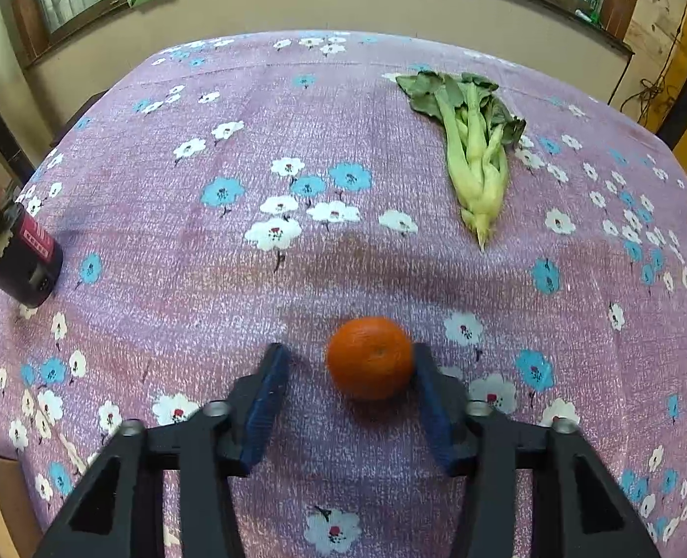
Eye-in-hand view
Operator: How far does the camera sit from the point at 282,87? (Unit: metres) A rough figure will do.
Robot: 0.23m
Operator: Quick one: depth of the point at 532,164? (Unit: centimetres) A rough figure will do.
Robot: 19cm
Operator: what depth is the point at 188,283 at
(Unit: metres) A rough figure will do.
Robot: 0.14m
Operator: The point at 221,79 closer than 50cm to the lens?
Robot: yes
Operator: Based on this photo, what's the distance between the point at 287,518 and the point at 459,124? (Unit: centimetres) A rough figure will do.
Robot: 24cm
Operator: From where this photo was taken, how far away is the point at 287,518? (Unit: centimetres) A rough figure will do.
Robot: 9cm
